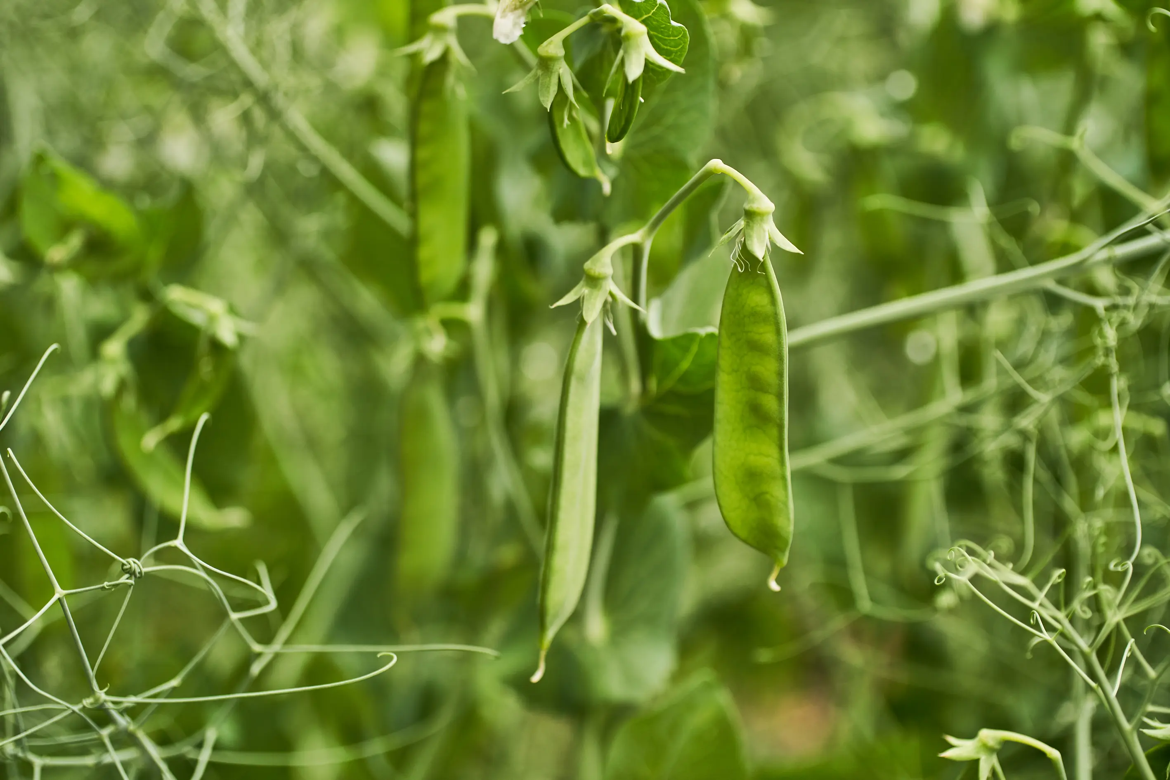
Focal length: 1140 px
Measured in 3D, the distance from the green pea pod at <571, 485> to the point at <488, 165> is 13 cm.
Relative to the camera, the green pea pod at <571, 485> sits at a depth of 22 cm.
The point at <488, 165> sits 32 cm from the camera.
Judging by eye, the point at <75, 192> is 30 cm from the camera.
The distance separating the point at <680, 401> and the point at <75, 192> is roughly 17 cm.
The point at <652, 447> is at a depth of 26 cm.
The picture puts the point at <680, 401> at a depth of 25 cm.
